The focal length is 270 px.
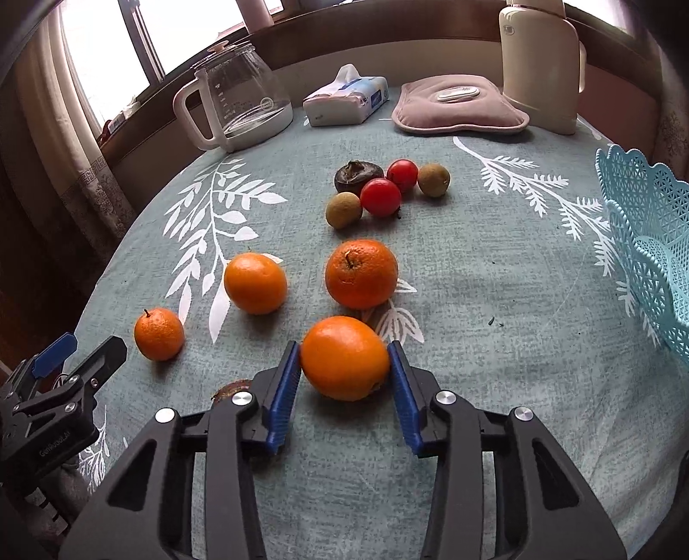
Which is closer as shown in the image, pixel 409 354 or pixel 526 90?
pixel 409 354

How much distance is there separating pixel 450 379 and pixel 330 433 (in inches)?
2.44

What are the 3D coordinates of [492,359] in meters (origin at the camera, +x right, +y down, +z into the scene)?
(0.074, 0.038, 0.111)

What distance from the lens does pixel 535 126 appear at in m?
0.240

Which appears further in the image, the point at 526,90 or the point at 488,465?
the point at 526,90

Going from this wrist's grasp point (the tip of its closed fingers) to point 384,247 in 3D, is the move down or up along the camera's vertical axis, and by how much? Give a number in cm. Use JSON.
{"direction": "up", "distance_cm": 5.5}

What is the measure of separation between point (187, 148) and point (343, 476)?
858 mm

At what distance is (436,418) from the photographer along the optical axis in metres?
0.071

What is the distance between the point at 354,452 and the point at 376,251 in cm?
9.8

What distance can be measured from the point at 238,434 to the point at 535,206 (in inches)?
9.05

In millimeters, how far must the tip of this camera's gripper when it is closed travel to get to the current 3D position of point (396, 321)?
35

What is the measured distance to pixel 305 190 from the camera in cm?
24.9

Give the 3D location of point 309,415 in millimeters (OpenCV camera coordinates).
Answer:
(-16, 65, 119)

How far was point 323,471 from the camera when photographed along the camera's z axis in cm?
9.8

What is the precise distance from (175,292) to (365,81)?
401mm

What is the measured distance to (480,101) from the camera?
0.227 m

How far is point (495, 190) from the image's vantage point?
0.180 metres

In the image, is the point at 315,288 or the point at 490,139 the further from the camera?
the point at 490,139

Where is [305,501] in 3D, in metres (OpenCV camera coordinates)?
(-0.017, 0.101, 0.090)

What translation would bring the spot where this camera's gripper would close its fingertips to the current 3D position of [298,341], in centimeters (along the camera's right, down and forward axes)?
(-2.6, -0.3, 1.8)

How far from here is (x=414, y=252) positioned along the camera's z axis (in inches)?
6.53

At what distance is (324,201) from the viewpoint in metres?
0.227

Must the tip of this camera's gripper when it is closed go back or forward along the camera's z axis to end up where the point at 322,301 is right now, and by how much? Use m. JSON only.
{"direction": "forward", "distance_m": 0.032}

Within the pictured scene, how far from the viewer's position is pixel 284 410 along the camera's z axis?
0.086 meters

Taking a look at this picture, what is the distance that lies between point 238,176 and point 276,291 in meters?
0.236

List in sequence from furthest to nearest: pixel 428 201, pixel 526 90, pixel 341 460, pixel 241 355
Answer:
1. pixel 526 90
2. pixel 428 201
3. pixel 241 355
4. pixel 341 460

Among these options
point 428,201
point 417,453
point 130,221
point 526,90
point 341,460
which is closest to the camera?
point 417,453
